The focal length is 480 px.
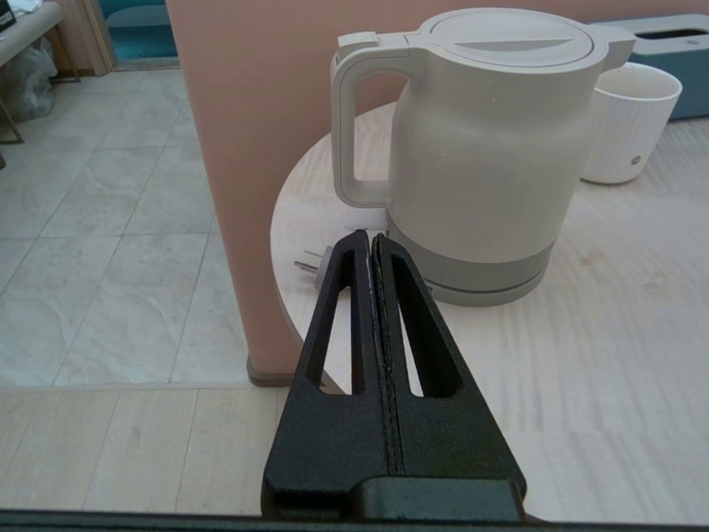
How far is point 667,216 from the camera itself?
49.9 centimetres

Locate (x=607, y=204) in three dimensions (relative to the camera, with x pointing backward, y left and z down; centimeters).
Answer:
(-51.2, -26.1, -6.4)

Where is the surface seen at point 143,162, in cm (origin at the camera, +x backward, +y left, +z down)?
(-197.7, 88.4, -43.3)

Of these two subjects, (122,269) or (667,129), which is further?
(122,269)

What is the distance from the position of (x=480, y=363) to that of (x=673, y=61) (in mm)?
462

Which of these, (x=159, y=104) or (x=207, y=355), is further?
(x=159, y=104)

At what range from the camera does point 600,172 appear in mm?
525

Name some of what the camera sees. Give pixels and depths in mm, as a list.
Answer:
- kettle [481,147]: 311 mm

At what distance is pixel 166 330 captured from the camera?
4.401ft

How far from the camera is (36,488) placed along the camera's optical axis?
1.025 meters

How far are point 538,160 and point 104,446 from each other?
1.164m

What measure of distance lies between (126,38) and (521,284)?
3.144m

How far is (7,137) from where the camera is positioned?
207.2cm

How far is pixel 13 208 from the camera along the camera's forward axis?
68.54 inches

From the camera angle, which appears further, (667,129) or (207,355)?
(207,355)

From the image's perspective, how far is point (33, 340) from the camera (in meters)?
1.309

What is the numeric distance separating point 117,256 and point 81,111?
3.885 feet

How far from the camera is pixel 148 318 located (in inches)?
54.19
